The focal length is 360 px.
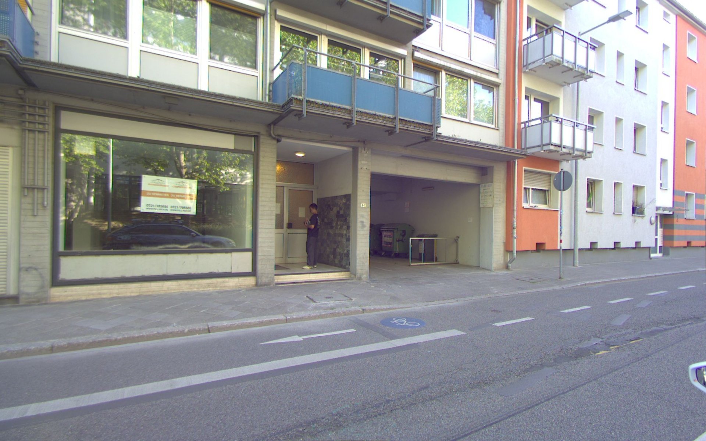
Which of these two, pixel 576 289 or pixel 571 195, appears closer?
pixel 576 289

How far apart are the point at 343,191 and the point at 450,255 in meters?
5.94

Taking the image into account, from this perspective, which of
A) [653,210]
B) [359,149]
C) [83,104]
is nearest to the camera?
[83,104]

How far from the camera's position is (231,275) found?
26.1 ft

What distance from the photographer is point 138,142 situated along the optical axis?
24.4ft

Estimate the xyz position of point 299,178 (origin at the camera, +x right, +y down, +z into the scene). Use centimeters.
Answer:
(-176, -137, 1136)

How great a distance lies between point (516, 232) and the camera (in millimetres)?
12505

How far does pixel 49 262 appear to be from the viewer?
6418 mm

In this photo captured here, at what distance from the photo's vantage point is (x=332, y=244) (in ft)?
34.1

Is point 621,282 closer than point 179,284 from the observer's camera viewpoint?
No

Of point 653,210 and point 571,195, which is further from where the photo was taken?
point 653,210

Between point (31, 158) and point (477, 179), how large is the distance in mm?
11638

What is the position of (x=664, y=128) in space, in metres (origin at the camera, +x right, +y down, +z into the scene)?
(15.77, -4.66, 18.50)

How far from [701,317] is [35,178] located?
1176 cm

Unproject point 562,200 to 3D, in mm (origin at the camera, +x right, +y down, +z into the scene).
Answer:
(7930, -834, 13888)

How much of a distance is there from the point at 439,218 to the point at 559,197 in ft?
14.8

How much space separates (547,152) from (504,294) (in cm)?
665

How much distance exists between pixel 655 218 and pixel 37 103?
81.6 ft

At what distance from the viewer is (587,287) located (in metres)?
9.40

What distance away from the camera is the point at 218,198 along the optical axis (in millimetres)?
12217

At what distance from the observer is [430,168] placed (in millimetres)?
11412

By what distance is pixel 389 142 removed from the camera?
9.94m

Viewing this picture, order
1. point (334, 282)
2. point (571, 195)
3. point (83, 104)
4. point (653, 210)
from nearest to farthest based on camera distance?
point (83, 104) → point (334, 282) → point (571, 195) → point (653, 210)
